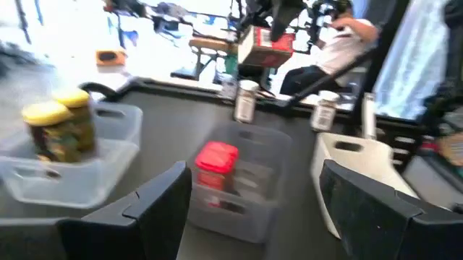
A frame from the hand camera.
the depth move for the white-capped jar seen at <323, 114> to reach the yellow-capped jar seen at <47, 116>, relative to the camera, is closer
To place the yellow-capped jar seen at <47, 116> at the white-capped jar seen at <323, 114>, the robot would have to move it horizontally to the right in the image.
